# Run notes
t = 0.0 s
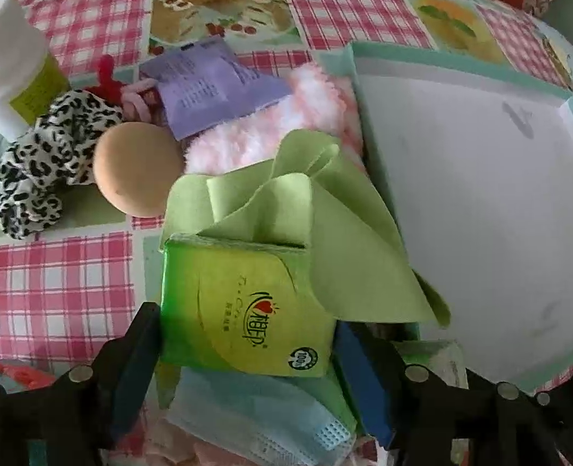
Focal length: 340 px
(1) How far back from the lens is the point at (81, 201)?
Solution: 16.2 cm
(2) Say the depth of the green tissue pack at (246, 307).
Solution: 10.7 cm
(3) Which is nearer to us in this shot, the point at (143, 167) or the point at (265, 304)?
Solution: the point at (265, 304)
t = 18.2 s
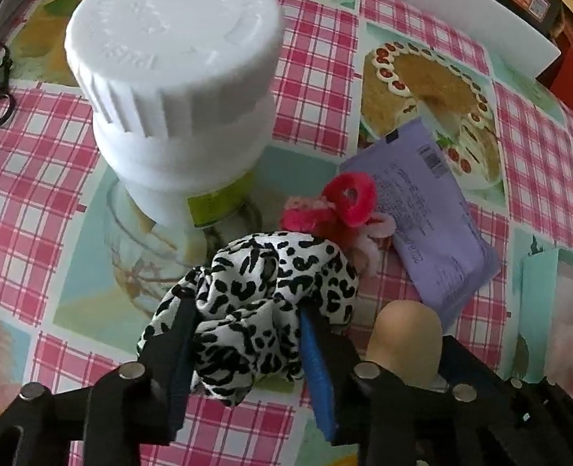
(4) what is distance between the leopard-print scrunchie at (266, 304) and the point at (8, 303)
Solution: 12.4 cm
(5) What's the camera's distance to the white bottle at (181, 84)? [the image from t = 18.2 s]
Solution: 5.4 cm
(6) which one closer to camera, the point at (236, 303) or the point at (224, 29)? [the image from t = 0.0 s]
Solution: the point at (236, 303)
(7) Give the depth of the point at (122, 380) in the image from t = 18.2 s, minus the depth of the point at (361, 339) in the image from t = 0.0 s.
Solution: -2.5 cm
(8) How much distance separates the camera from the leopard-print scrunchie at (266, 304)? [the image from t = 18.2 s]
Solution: 10.8 cm
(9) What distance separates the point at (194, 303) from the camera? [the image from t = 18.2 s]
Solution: 11.1 cm
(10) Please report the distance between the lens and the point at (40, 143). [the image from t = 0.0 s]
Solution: 12.5 cm
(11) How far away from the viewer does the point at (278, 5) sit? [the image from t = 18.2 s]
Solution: 6.4 cm
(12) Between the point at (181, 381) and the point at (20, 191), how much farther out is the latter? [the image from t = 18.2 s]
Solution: 4.5 cm
